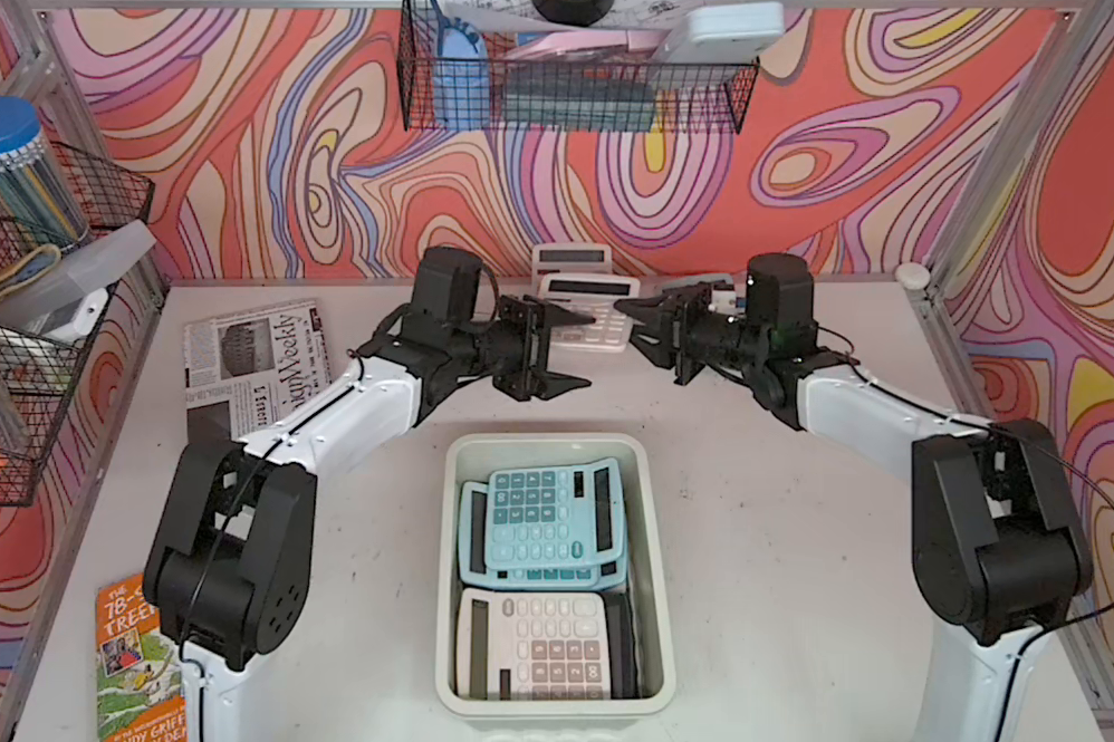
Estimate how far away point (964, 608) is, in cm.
54.1
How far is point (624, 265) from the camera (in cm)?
125.0
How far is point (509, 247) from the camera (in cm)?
122.2
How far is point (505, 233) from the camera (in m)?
1.20
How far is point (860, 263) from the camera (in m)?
1.25
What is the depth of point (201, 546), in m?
0.54
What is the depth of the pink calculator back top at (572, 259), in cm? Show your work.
Actual size ≈ 12.2 cm
Edges: (531, 259), (613, 259)
Size in the image = 613 - 531 = 82 px
Focal length ≈ 820 px
Depth = focal length * actual size / size in the image = 820 * 12.2 / 82 = 122.0 cm
